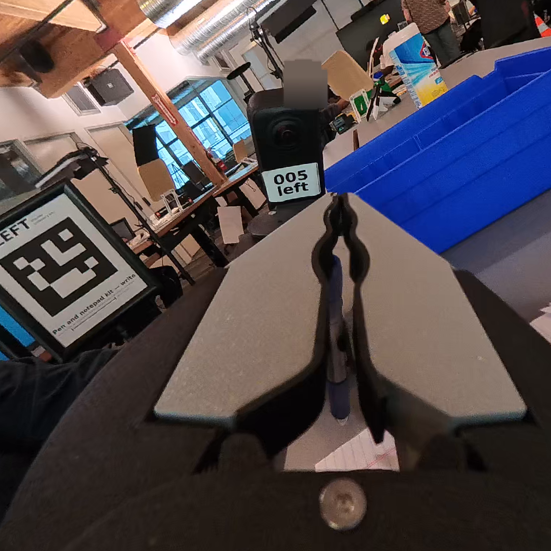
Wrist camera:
Input: Please report the distance between the lens and the spot at column 491, row 209. In millimeters, please.
Output: 338 millimeters.
Input: Is the spot at column 378, row 358 less than 200 millimeters from the camera? (yes/no)
Output: Yes.
Input: distance the spot at column 103, row 528 and the spot at column 491, row 209
In millimeters, please.
Output: 373 millimeters.
Input: Find which of the spot at column 200, row 300 and the spot at column 415, row 5 lies farther from the camera.
Output: The spot at column 415, row 5.
Input: Distance of the spot at column 103, row 528 from the lens in millimeters?
Output: 56 millimeters.
Input: How far back is the spot at column 438, row 11 relative to the spot at column 136, row 375, as seen by the camera in millimeters?
Output: 2913 millimeters.
